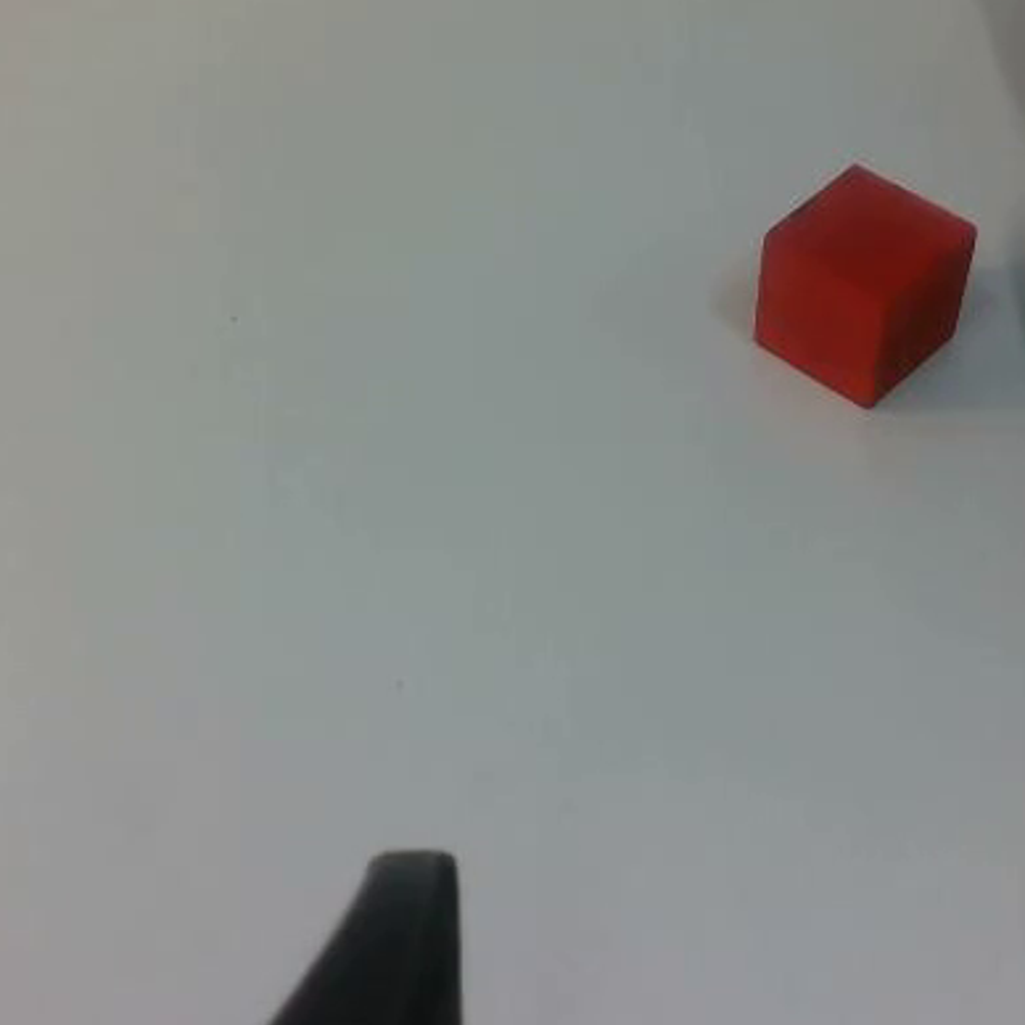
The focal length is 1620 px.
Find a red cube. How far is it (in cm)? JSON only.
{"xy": [867, 262], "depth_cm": 51.4}
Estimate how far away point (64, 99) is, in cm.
67.9
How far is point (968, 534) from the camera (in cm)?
50.5
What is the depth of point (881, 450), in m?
0.530
